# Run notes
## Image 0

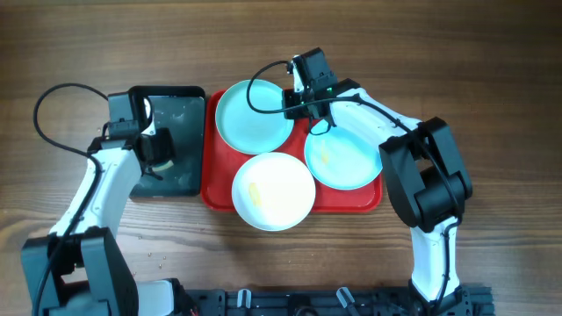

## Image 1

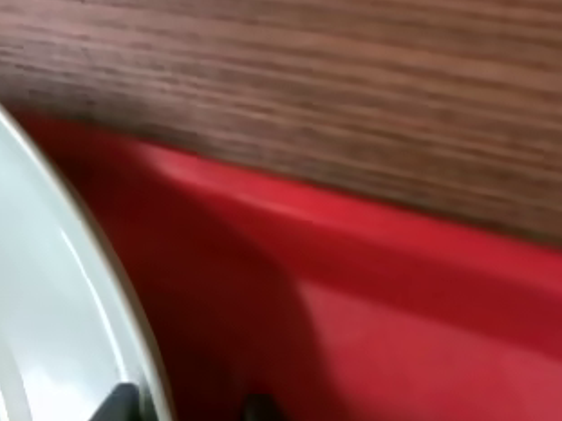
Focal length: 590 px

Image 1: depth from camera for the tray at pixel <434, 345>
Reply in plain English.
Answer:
Depth: 4.0 inches.
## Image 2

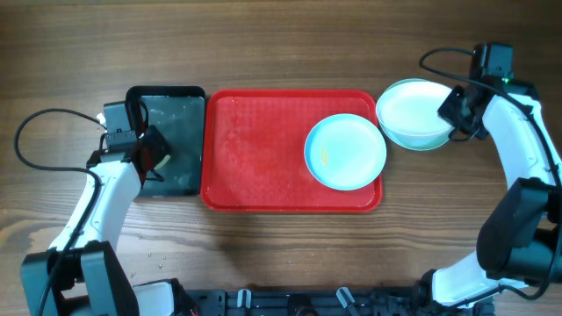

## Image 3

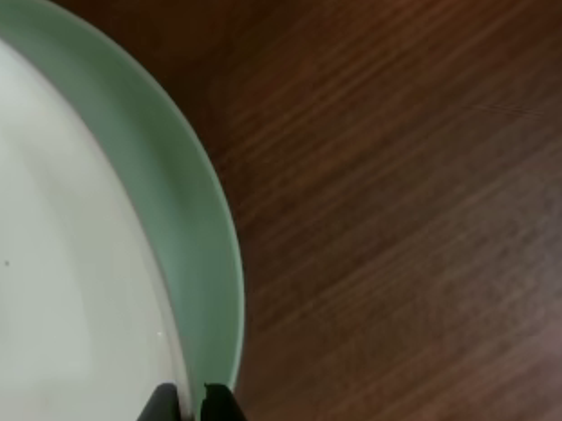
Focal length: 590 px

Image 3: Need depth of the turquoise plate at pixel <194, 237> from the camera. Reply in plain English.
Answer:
The turquoise plate at pixel <194, 237> sits about 6.9 inches away.
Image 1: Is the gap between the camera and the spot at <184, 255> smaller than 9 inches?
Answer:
Yes
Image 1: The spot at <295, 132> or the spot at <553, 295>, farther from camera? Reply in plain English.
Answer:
That's the spot at <295, 132>.
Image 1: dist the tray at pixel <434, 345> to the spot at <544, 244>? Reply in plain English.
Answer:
The distance is about 0.9 inches.
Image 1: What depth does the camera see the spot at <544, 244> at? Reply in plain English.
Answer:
It's roughly 4.0 inches from the lens.
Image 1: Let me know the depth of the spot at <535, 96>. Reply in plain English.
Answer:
I'd estimate 4.0 inches.
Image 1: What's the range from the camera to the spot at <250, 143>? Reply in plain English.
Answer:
The depth is 4.3 inches.
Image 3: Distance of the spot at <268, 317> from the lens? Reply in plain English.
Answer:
I'd estimate 7.3 inches.
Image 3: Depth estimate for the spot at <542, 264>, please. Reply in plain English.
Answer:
Roughly 7.8 inches from the viewpoint.
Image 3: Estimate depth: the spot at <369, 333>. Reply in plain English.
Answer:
7.6 inches from the camera.
